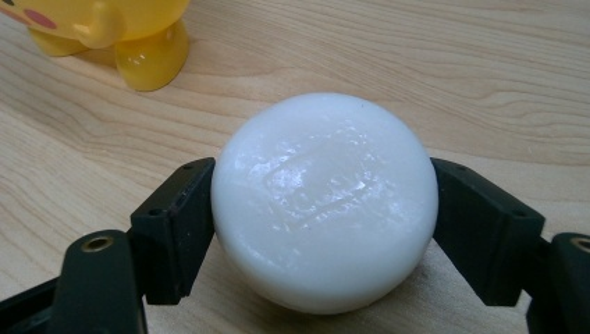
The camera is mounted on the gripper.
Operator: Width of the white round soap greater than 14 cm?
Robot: No.
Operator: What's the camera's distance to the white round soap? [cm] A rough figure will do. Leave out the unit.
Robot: 7
